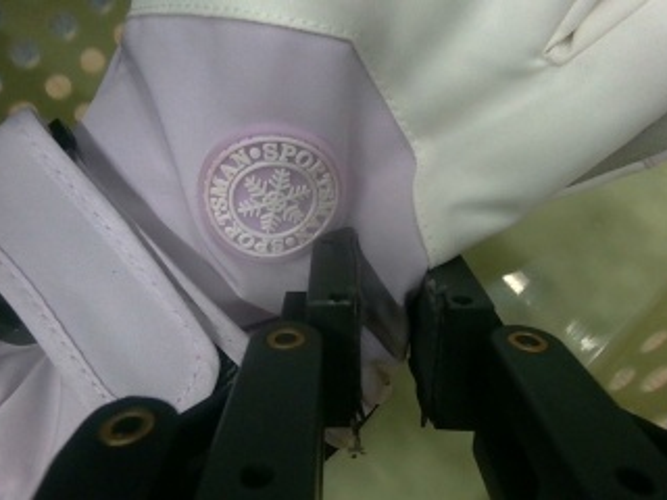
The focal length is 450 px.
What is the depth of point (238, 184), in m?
0.084
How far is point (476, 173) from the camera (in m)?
0.084
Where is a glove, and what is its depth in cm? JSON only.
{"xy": [294, 119], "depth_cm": 8.2}
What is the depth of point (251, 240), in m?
0.087
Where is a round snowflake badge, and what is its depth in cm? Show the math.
Location: (272, 190)
Edges: (203, 196), (338, 196)
Size in the image = 338 - 203 = 135 px
Real size ≈ 2.5 cm
Distance = focal length * real size / size in the image = 450 * 2.5 / 135 = 8.3 cm
